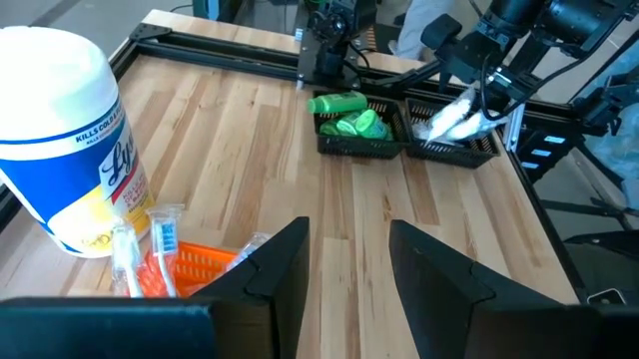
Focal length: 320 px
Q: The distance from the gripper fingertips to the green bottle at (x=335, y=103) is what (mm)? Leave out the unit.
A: 415
